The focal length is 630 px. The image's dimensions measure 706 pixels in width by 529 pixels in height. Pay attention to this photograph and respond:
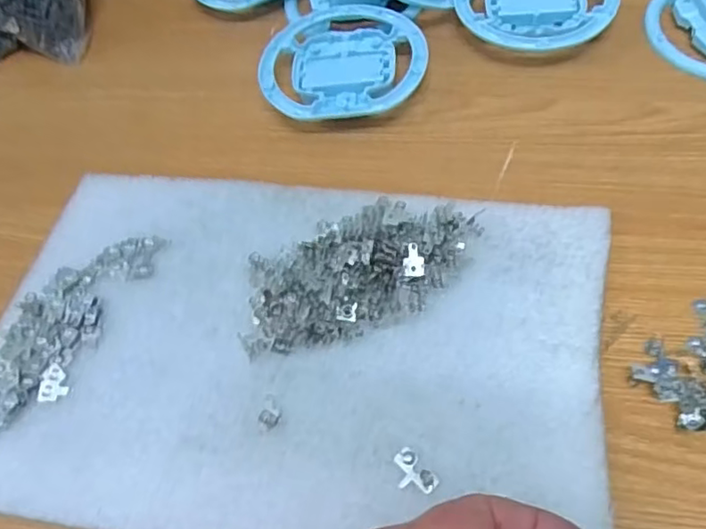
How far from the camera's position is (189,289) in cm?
33.9

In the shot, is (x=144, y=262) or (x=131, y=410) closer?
(x=131, y=410)

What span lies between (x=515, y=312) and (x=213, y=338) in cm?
15.0

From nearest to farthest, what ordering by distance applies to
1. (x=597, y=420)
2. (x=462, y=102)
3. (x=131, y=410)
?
(x=597, y=420)
(x=131, y=410)
(x=462, y=102)

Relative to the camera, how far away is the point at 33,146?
436mm

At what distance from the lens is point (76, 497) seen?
11.46 inches

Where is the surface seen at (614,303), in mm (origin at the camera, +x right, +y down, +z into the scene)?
(128, 19, 299)

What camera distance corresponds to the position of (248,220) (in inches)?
13.98

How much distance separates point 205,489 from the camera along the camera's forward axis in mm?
282

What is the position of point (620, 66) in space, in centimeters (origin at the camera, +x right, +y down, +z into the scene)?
(17.1, -12.7, 38.2)

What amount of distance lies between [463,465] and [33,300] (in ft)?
0.783

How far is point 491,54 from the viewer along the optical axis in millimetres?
409

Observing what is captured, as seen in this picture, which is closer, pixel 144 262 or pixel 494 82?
pixel 144 262

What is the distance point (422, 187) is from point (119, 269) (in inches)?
6.80

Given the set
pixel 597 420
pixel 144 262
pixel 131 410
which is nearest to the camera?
pixel 597 420

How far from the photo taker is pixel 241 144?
0.400 metres

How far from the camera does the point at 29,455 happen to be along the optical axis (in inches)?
12.02

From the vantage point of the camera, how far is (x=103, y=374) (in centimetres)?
32.1

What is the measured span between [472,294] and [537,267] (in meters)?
0.036

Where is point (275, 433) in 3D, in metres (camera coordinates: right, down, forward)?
(-0.034, 0.076, 0.289)

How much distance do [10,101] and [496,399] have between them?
40.2cm

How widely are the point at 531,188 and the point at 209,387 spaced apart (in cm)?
19.9

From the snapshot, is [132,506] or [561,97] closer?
[132,506]
